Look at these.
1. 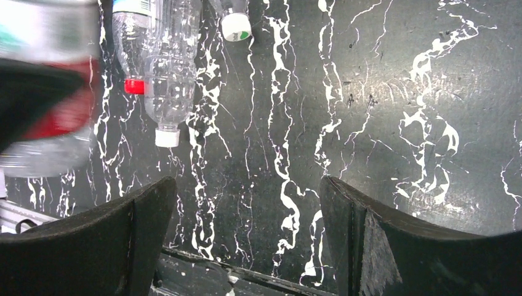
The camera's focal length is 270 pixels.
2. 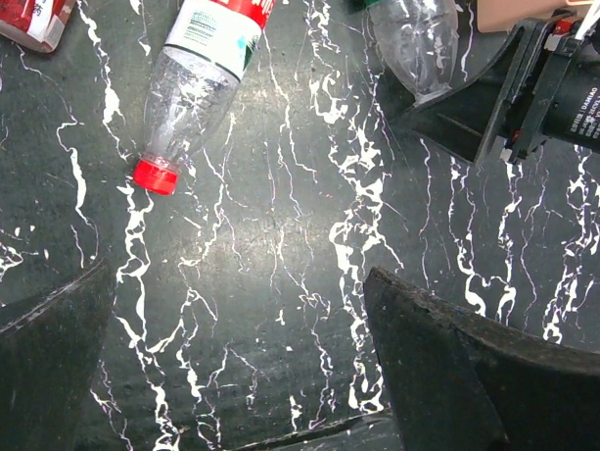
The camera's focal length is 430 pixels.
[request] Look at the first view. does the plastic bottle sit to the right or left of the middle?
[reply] Left.
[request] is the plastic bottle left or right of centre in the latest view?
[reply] Left.
